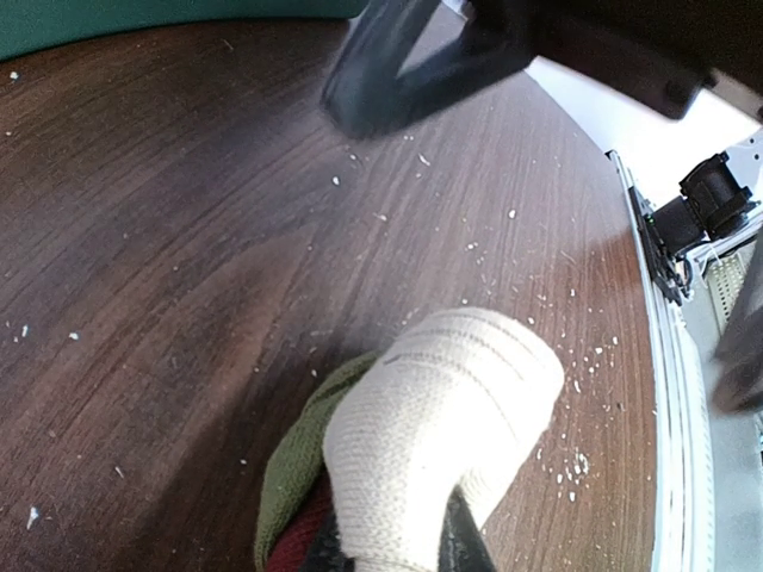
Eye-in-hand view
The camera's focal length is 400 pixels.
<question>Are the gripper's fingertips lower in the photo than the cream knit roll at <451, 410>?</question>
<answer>yes</answer>
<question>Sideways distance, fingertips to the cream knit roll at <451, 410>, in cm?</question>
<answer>right 1.1 centimeters</answer>
